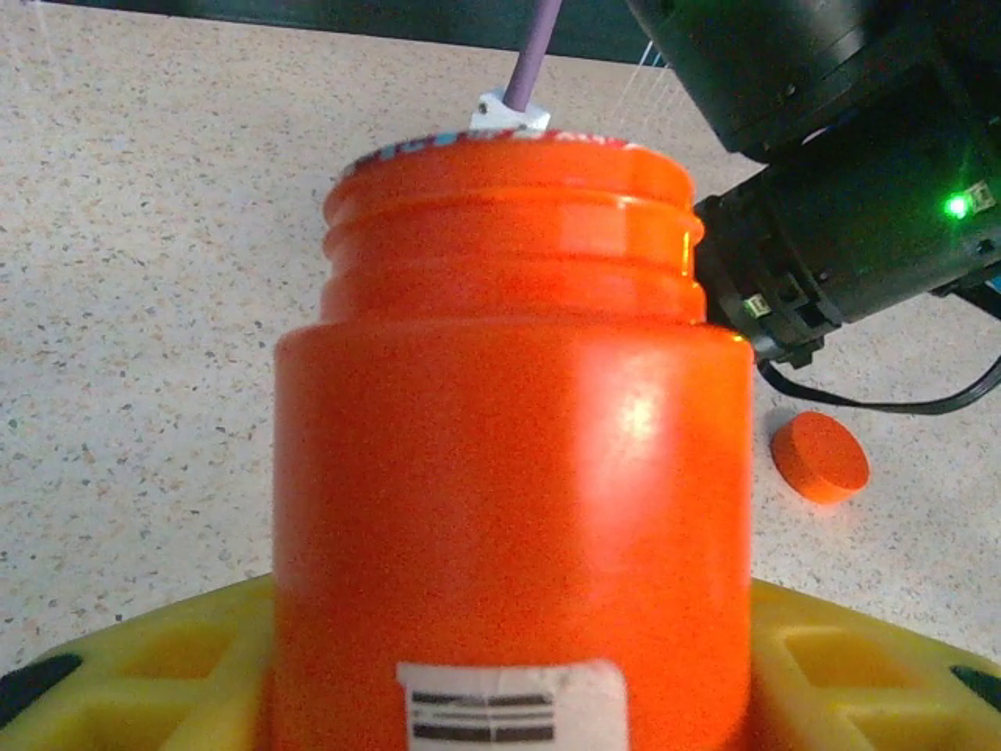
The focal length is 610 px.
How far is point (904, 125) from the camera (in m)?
0.156
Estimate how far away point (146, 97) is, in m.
0.347
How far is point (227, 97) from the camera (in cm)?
37.1
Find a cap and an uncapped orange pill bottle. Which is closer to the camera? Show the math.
Cap: pixel (817, 457), depth ≈ 33.1 cm
Uncapped orange pill bottle: pixel (509, 471), depth ≈ 4.8 cm
Comparison: 4.8 < 33.1
Answer: uncapped orange pill bottle
